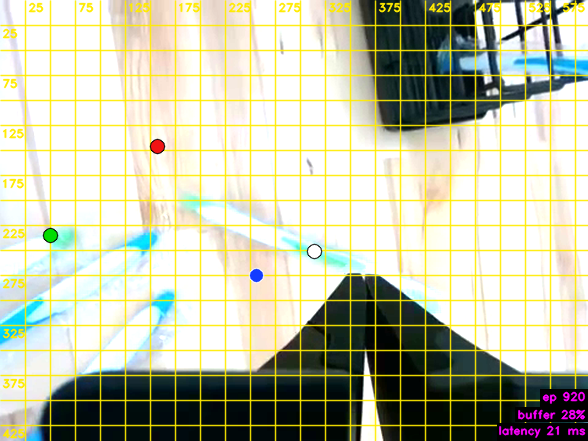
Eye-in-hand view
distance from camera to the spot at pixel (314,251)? 251mm
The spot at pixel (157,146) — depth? 230mm
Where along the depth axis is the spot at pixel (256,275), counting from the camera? 247mm
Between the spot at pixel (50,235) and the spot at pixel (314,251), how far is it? 144mm
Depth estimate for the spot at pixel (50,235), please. 217mm
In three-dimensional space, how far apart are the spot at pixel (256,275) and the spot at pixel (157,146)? 94mm
